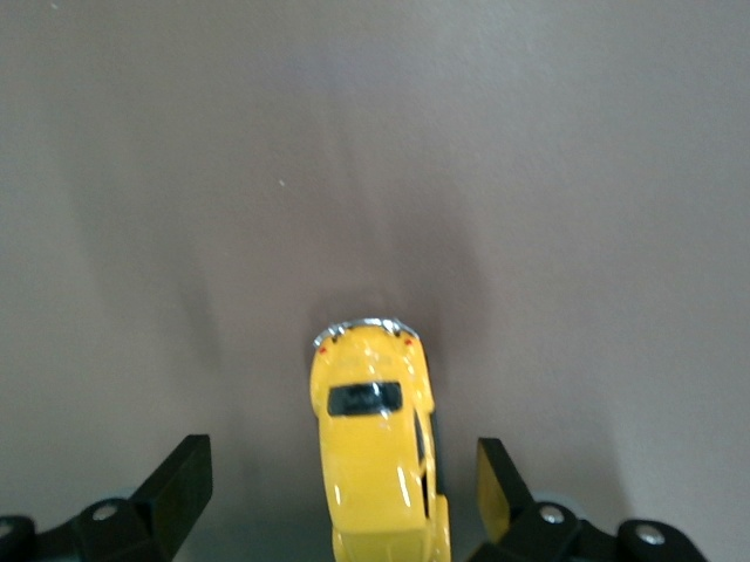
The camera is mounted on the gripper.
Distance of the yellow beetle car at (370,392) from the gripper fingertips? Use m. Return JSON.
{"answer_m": 0.022}

